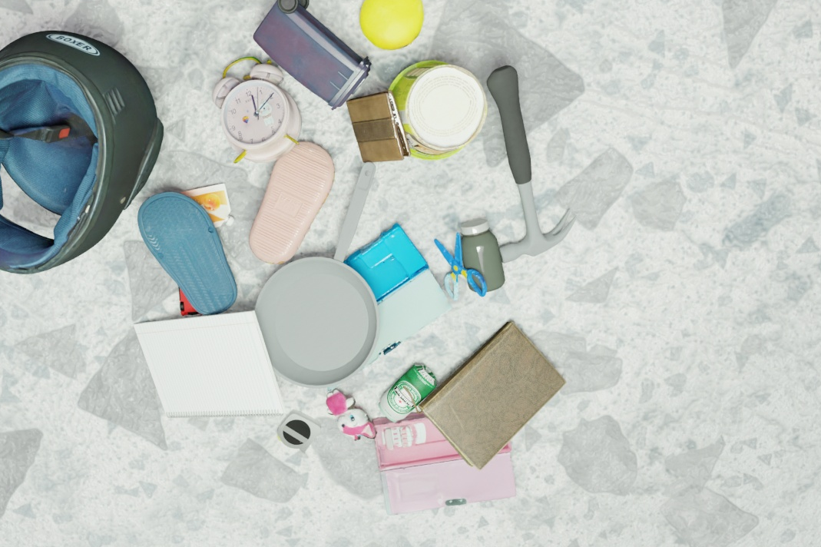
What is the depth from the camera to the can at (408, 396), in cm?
117.9
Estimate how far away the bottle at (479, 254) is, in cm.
111.1
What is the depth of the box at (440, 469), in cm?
122.0
